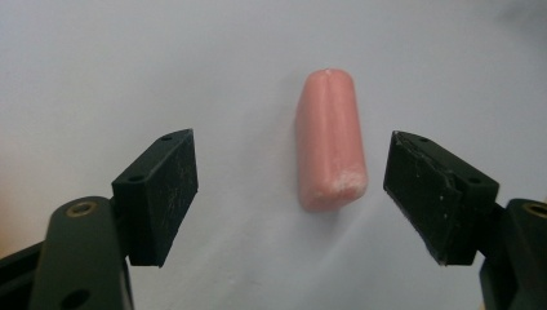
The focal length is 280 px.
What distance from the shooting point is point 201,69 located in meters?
0.221

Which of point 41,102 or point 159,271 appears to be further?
point 41,102

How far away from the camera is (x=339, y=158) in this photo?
0.144 m

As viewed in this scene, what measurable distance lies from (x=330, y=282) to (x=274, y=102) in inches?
5.15

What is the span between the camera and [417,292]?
17.4 cm

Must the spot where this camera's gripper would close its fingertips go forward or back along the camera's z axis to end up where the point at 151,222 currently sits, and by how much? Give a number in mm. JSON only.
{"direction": "back", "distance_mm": 33}

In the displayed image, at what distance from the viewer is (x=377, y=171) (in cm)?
20.1

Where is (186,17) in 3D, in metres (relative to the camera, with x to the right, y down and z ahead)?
(-0.075, -0.118, 0.239)

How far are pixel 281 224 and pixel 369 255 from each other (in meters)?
0.060

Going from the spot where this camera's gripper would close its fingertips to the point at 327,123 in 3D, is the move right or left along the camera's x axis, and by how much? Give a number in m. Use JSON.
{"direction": "right", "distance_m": 0.024}

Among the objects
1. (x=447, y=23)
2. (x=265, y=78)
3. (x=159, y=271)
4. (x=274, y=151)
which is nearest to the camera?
(x=159, y=271)

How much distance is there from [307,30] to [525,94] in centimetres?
19.2

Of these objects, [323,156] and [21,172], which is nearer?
[323,156]

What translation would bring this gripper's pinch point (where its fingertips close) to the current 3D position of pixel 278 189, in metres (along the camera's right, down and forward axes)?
(-0.002, 0.028, 0.083)

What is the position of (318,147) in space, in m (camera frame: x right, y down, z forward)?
(0.024, -0.004, 0.150)

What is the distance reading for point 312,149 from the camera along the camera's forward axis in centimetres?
15.3

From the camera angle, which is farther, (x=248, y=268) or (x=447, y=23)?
(x=447, y=23)

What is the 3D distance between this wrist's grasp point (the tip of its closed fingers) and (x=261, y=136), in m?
0.098

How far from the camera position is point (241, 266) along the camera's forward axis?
0.172 meters

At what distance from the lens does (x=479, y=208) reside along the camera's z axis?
0.072 metres

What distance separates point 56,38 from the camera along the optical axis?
0.731 ft

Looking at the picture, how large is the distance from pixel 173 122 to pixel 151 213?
141 millimetres

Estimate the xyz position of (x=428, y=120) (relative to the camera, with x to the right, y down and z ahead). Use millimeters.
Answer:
(122, -27, 219)

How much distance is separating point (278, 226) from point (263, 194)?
23mm

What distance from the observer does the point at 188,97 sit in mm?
212

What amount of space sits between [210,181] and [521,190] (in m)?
0.225

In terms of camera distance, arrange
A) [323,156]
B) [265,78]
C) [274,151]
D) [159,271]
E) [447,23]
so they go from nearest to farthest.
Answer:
[323,156] → [159,271] → [274,151] → [265,78] → [447,23]
